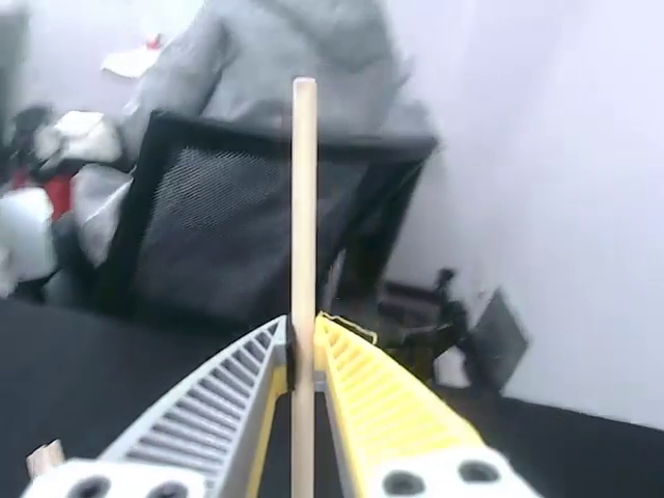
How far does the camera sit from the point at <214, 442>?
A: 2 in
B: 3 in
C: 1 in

B

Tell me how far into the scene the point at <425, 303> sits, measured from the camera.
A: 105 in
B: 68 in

B

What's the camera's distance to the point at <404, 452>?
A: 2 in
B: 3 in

B

